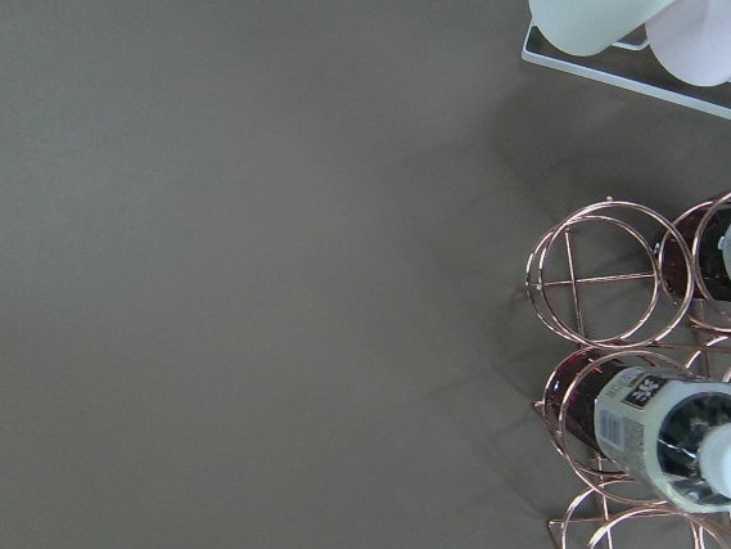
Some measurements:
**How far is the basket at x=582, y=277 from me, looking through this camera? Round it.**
around 46 centimeters

